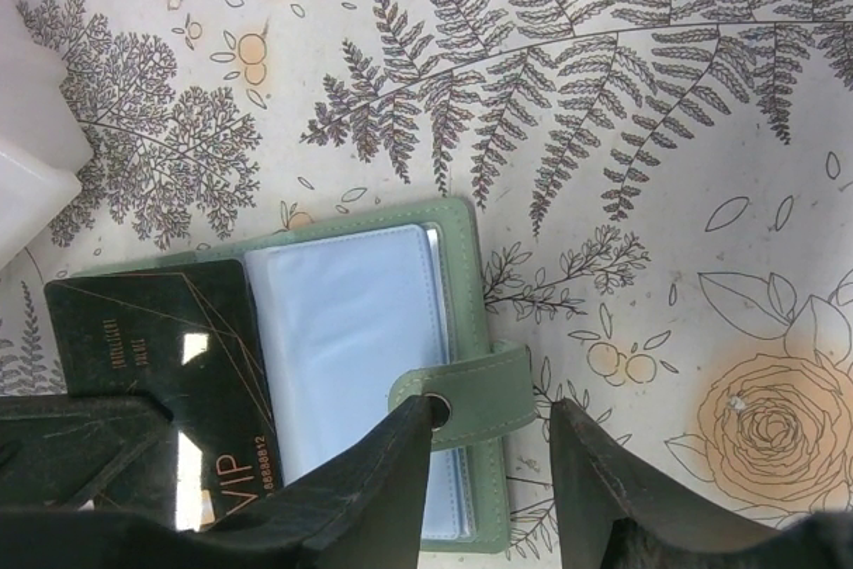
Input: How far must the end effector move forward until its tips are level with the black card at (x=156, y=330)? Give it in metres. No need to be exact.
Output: Estimated 0.04 m.
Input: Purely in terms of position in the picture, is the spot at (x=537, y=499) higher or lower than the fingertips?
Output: In the picture, the spot at (x=537, y=499) appears lower than the fingertips.
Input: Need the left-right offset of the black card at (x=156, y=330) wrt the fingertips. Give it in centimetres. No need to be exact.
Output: Approximately 10 cm left.
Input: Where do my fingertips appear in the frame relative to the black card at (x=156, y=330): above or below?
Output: In the frame, the fingertips are below the black card at (x=156, y=330).
